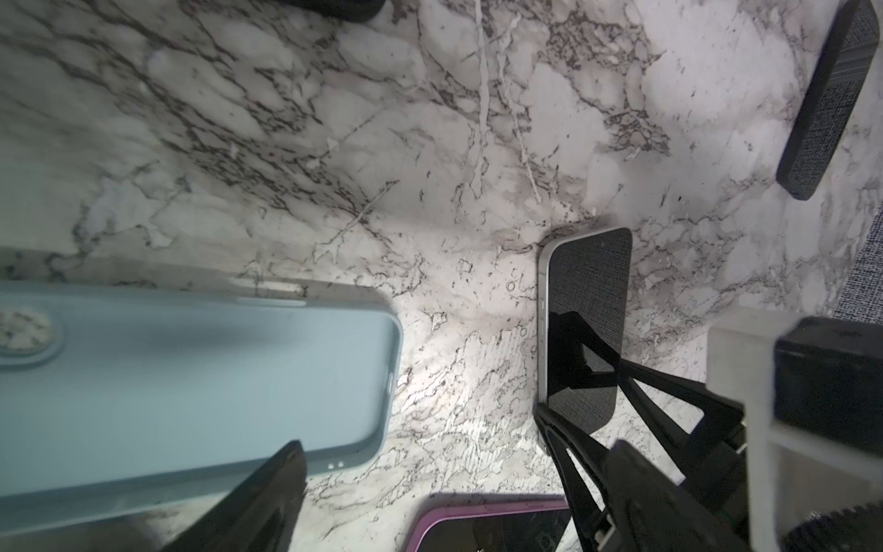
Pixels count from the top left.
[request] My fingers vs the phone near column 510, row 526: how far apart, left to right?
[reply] 4.1 cm to the right.
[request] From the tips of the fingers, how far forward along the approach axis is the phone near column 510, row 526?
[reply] Roughly 5.9 cm.
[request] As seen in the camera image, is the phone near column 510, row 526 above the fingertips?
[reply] No.
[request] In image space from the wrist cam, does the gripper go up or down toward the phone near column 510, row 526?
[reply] Down.
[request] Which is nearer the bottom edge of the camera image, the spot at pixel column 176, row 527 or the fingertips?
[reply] The spot at pixel column 176, row 527.
